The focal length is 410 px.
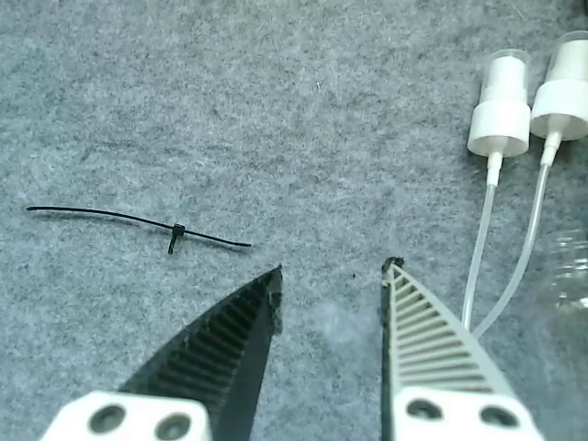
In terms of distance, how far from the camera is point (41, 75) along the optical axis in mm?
213

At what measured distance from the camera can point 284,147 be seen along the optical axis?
0.636 ft

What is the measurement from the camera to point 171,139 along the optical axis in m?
0.201

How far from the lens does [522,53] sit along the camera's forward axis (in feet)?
0.615

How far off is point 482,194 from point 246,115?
0.113 m

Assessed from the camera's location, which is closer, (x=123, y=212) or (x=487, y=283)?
(x=487, y=283)

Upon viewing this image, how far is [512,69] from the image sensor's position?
17.4 centimetres

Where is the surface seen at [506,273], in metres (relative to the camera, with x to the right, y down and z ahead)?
(0.090, 0.023, 0.176)

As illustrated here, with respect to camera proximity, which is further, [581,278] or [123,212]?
[123,212]

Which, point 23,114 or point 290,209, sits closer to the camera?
point 290,209

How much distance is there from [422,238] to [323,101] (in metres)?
0.077

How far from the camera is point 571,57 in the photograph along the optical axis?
0.171 meters

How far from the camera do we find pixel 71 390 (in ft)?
0.619

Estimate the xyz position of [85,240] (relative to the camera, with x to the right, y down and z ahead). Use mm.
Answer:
(-99, 10, 198)

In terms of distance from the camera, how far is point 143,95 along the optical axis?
0.674 ft

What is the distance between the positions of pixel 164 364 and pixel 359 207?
0.386 feet

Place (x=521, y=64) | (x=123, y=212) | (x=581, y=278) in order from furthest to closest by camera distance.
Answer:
(x=123, y=212) > (x=521, y=64) > (x=581, y=278)

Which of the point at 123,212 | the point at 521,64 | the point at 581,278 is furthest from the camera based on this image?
the point at 123,212

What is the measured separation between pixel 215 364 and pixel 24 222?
6.27 inches

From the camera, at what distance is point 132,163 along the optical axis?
0.201m

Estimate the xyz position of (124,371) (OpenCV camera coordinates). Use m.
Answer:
(-0.076, 0.068, 0.187)

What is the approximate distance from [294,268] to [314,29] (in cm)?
11.5

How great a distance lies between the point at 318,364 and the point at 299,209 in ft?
0.224
